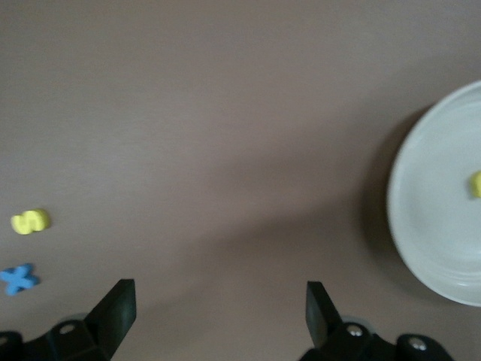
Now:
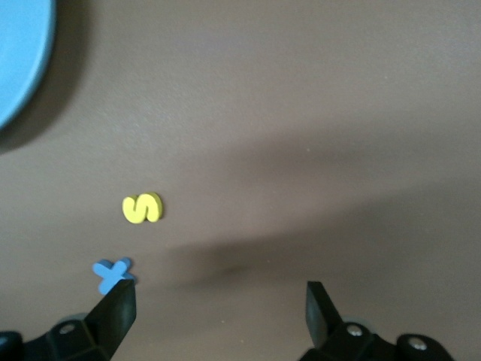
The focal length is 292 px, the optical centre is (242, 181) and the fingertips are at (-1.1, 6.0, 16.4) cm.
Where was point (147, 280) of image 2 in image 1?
[47, 278]
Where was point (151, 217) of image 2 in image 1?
[39, 228]
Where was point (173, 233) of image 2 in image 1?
[60, 238]
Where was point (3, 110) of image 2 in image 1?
out of view
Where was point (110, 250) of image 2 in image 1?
[8, 258]
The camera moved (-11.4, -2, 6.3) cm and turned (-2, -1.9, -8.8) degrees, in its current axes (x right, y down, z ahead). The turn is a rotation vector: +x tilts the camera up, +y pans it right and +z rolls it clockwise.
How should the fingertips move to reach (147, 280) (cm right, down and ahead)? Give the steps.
Match in image 1: (47, 278)
Lens distortion: small
Corrected for the turn = (47, 278) rotated by (2, 1.9, 8.8) degrees = (51, 236)
Shift in x = 51 - 147 = -96 px
Pixels from centre = 51 - 242 = -191 px
Depth = (focal length · move right - pixels from centre · move ahead) / shift = (292 · (-11.4) - (-191) · 6.3) / (-96) = (-3328.8 - (-1203.3)) / (-96) = -2125.5 / (-96) = 22.1 cm
Right of the camera = (x - centre x) · depth / focal length = (147 - 242) · 22.1 / 292 = -7.2 cm
Down from the camera = (y - centre y) · depth / focal length = (280 - 181) · 22.1 / 292 = 7.5 cm
Offset = (right, down, depth) - fingertips = (-7.2, 7.5, 22.1) - (-1.1, 6.0, 16.4) = (-6.1, 1.5, 5.7) cm
Between the fingers? no
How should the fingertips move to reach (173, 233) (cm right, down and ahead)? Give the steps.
Match in image 1: (60, 238)
Lens distortion: small
Corrected for the turn = (60, 238) rotated by (2, 1.9, 8.8) degrees = (68, 199)
Shift in x = 68 - 173 = -105 px
Pixels from centre = 68 - 242 = -174 px
Depth = (focal length · move right - pixels from centre · move ahead) / shift = (292 · (-11.4) - (-174) · 6.3) / (-105) = (-3328.8 - (-1096.2)) / (-105) = -2232.6 / (-105) = 21.3 cm
Right of the camera = (x - centre x) · depth / focal length = (173 - 242) · 21.3 / 292 = -5.0 cm
Down from the camera = (y - centre y) · depth / focal length = (233 - 181) · 21.3 / 292 = 3.8 cm
Offset = (right, down, depth) - fingertips = (-5.0, 3.8, 21.3) - (-1.1, 6.0, 16.4) = (-3.9, -2.2, 4.9) cm
Between the fingers? no
